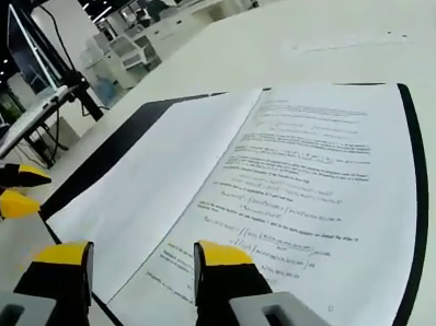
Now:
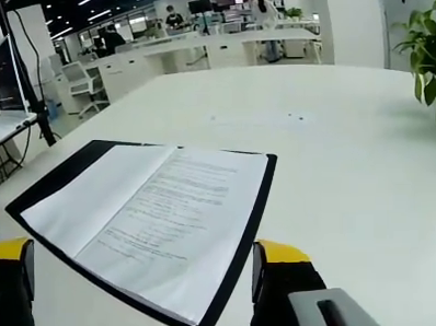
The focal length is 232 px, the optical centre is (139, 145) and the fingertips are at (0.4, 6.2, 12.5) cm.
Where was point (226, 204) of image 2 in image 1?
[374, 174]
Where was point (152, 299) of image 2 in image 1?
out of view
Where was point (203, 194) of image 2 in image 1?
[330, 161]
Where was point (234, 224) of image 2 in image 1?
[400, 203]
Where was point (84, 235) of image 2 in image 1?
[142, 245]
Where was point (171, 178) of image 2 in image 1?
[268, 139]
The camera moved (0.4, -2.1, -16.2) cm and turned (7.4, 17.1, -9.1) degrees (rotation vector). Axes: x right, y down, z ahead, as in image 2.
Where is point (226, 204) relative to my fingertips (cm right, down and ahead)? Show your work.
Match in image 1: (374, 174)
Lens distortion: too large to triangulate
Depth ≈ 29.9 cm
Right of the camera ≈ 12.0 cm
Down from the camera ≈ 8.2 cm
From the fingertips = (right, down, depth) - fingertips = (12.0, 8.2, 29.9) - (0.4, 6.2, 12.5) = (11.6, 2.0, 17.4) cm
Between the fingers? no
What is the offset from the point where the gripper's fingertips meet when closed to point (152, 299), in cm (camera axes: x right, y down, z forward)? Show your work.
Match in image 1: out of view, so can't triangulate
Depth ≈ 19.9 cm
Right of the camera ≈ 1.4 cm
Down from the camera ≈ 15.8 cm
From the fingertips = (right, down, depth) - fingertips = (1.4, 15.8, 19.9) - (0.4, 6.2, 12.5) = (1.0, 9.6, 7.4) cm
Between the fingers? no
